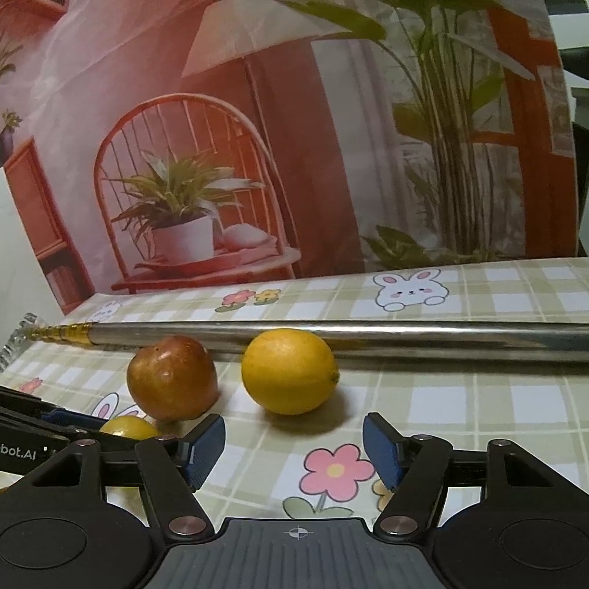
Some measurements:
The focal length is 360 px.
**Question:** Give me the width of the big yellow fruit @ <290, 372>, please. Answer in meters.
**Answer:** 0.060

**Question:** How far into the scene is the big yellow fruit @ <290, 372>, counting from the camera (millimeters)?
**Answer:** 208

